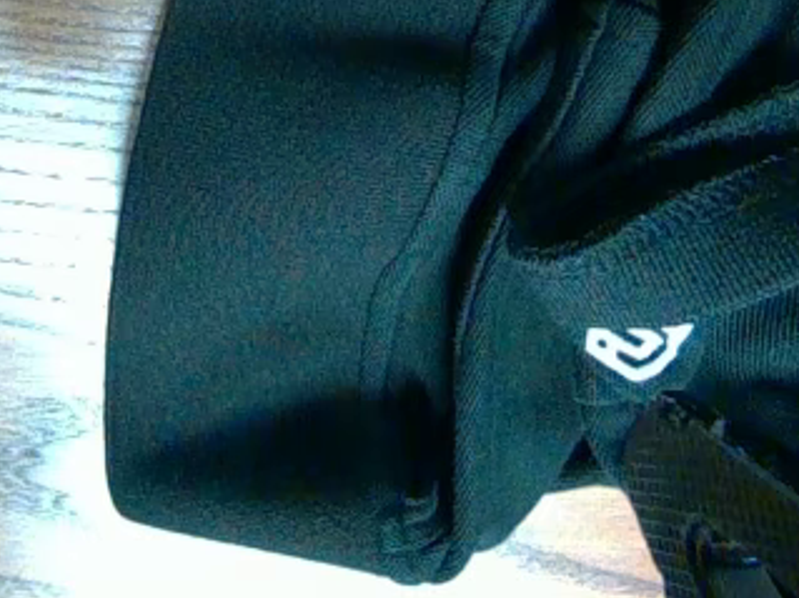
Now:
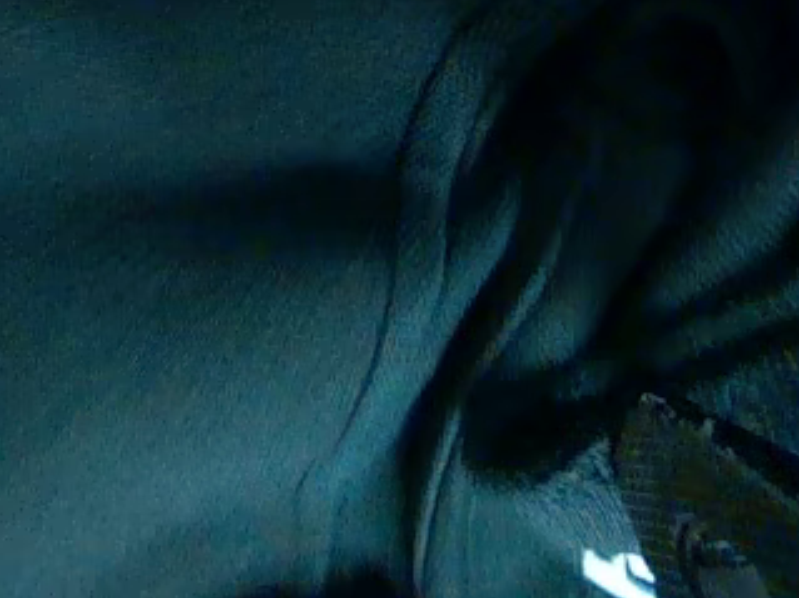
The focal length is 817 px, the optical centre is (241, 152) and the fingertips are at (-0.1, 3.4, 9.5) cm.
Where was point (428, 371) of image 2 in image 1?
[481, 178]
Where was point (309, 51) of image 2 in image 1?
out of view
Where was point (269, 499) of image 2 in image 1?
[351, 293]
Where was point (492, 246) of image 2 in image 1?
[531, 93]
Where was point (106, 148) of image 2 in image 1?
[271, 10]
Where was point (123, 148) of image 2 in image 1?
[282, 11]
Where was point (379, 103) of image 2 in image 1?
out of view
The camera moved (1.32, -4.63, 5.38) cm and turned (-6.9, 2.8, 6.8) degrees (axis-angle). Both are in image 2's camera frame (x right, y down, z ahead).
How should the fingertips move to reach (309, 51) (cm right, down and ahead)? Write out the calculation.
Same point in image 1: out of view, so can't triangulate
Estimated depth: about 10.1 cm
Right of the camera = (x - centre x) * depth / focal length = (309 - 241) * 10.1 / 817 = 0.8 cm
Down from the camera = (y - centre y) * depth / focal length = (51 - 152) * 10.1 / 817 = -1.2 cm
From the fingertips = (right, down, depth) - fingertips = (0.8, -1.2, 10.1) - (-0.1, 3.4, 9.5) = (0.9, -4.6, 0.6) cm
If I closed now, would that point be between the fingertips? no
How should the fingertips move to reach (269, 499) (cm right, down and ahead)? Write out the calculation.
Same point in image 1: (351, 293)
Lens distortion: small
Corrected for the turn = (351, 293) rotated by (6.9, -2.8, -6.8) degrees = (319, 182)
Parallax in y = 182 - 499 = -317 px
Pixels from centre = 182 - 152 = 30 px
Depth = (focal length * move down - pixels from centre * move ahead) / parallax = (817 * (-4.63) - 30 * 5.38) / (-317) = (-3782.71 - 161.4) / (-317) = -3944.11 / (-317) = 12.4 cm
Right of the camera = (x - centre x) * depth / focal length = (269 - 241) * 12.4 / 817 = 0.4 cm
Down from the camera = (y - centre y) * depth / focal length = (499 - 152) * 12.4 / 817 = 5.3 cm
From the fingertips = (right, down, depth) - fingertips = (0.4, 5.3, 12.4) - (-0.1, 3.4, 9.5) = (0.5, 1.9, 2.9) cm
If I closed now, would that point be between the fingertips? no
